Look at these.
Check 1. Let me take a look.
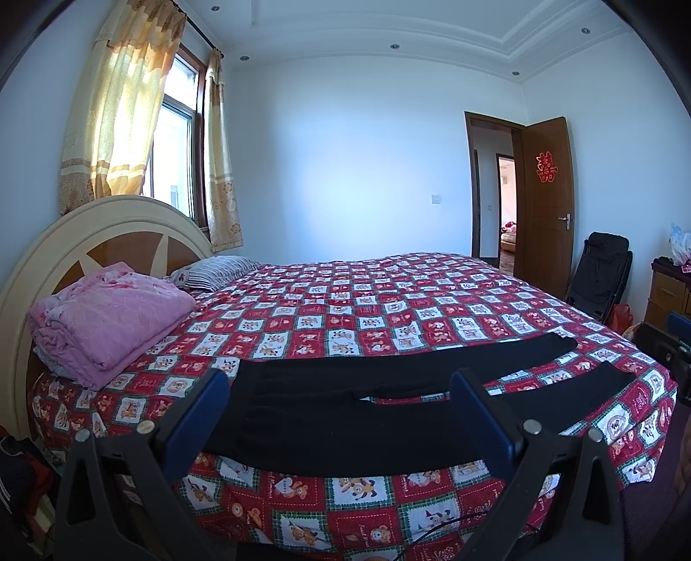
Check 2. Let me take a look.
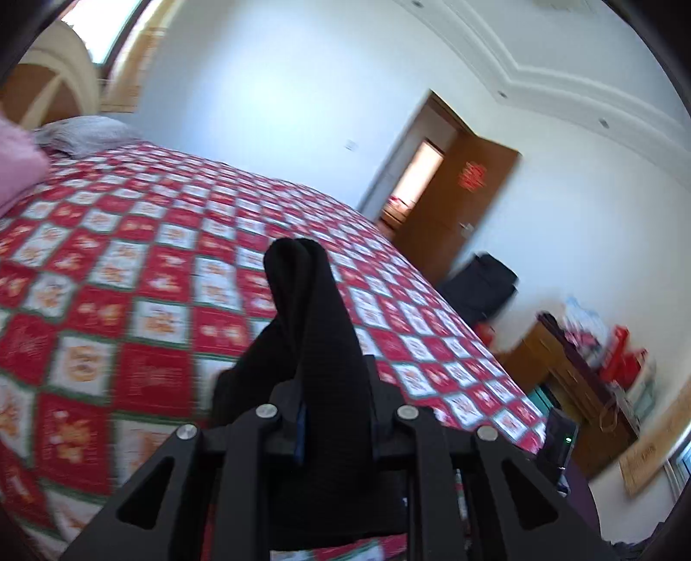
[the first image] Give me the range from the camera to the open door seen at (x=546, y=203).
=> ~2.06m
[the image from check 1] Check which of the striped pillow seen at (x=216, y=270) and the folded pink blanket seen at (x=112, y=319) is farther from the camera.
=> The striped pillow
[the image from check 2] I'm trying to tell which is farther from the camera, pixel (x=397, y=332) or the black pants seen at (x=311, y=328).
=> Pixel (x=397, y=332)
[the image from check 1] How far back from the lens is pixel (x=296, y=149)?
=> ~2.33m
